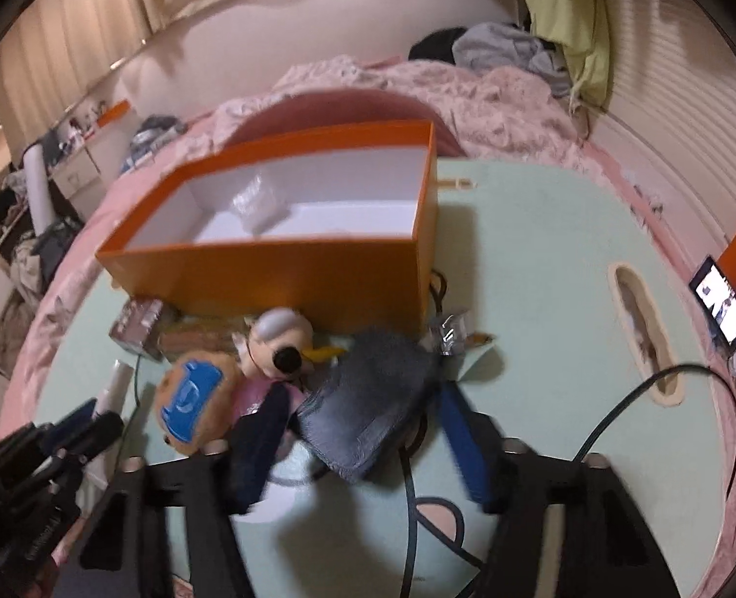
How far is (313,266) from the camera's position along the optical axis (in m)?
0.121

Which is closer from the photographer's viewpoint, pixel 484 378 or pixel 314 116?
pixel 484 378

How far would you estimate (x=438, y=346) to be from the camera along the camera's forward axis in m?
0.122

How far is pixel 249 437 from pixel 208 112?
1.544 m

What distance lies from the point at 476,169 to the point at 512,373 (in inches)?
7.83

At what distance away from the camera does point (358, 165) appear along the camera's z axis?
0.209m

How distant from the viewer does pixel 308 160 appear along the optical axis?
0.211m

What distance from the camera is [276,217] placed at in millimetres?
237

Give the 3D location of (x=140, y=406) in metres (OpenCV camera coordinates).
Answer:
(-0.152, 0.071, 0.149)

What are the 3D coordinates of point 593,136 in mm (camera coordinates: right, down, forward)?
(650, -475, 588)

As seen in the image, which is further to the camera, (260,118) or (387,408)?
(260,118)

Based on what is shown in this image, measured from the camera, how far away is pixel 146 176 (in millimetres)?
868

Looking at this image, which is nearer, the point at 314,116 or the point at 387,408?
the point at 387,408

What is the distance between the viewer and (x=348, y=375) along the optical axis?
11.5cm

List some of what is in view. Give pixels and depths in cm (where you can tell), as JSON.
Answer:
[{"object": "dark blue-grey pouch", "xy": [369, 407], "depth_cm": 10.6}, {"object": "plushes", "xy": [193, 397], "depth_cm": 11.5}, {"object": "black cable", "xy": [413, 505]}, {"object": "phone", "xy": [724, 307]}]

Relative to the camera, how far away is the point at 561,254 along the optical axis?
0.564 ft

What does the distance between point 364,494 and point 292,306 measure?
0.311 ft

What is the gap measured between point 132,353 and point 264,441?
0.184m
